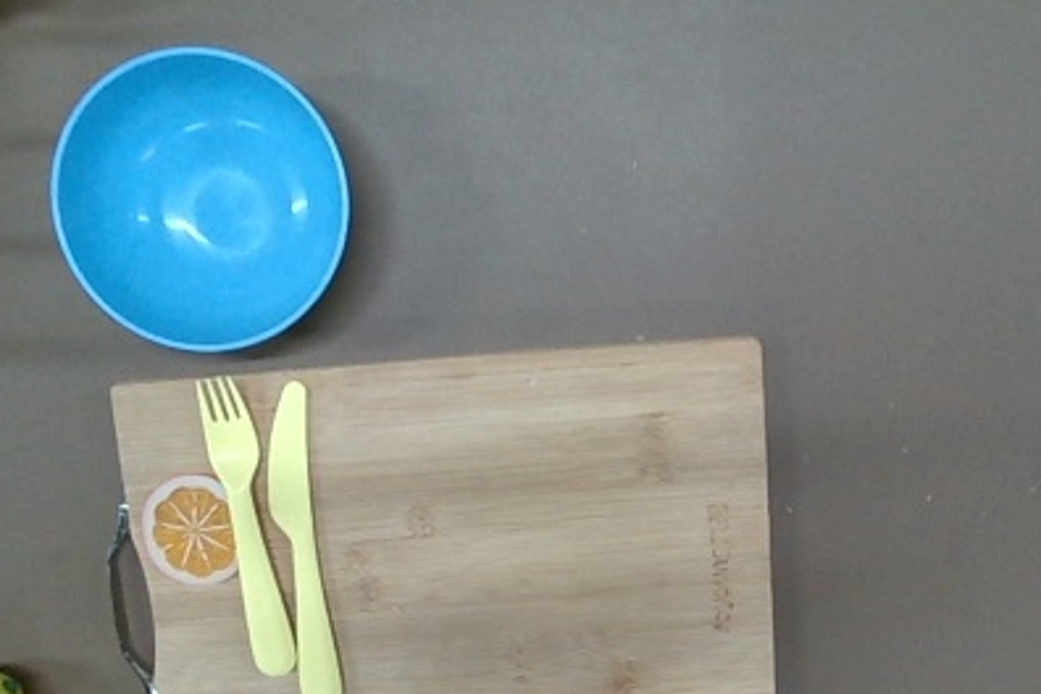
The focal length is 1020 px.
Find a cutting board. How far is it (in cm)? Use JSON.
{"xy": [506, 563], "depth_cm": 53.0}
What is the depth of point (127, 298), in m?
0.475
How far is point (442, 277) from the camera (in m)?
0.520
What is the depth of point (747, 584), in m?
0.533
